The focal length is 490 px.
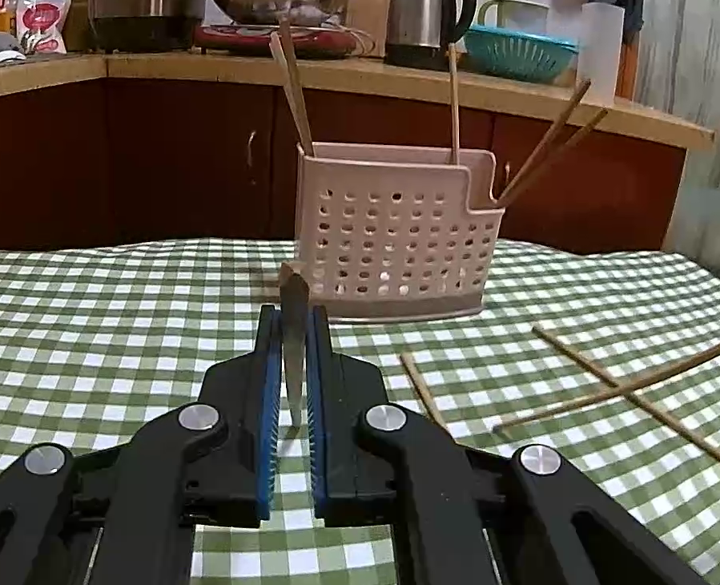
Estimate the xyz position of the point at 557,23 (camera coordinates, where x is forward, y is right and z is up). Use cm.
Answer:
(110.4, 55.4, 68.1)

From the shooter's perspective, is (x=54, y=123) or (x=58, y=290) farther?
(x=54, y=123)

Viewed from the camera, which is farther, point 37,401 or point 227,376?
point 37,401

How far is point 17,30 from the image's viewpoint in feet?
2.69

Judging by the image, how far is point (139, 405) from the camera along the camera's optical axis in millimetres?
309

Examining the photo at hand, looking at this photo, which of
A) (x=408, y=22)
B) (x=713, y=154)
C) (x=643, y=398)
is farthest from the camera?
(x=713, y=154)

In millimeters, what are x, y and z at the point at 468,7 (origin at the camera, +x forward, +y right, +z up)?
(807, 222, 524)

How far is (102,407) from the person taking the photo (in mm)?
299

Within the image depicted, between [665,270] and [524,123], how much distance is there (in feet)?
1.06

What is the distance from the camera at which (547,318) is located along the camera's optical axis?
0.48 metres

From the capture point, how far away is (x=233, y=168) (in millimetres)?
848

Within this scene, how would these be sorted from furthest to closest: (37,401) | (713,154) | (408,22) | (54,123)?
(713,154)
(408,22)
(54,123)
(37,401)

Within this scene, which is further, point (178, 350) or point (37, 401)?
point (178, 350)

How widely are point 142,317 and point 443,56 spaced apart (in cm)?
76.8

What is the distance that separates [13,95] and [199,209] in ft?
1.36

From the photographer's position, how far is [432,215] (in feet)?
1.34

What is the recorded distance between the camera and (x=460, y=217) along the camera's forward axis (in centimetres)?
41.4

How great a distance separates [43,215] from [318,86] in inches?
20.75

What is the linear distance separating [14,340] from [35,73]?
1.730 ft

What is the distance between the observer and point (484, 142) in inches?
29.80

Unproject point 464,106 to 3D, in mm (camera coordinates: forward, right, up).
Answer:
(734, 172, 287)

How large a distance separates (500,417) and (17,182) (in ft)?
2.48

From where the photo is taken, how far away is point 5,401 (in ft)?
0.91
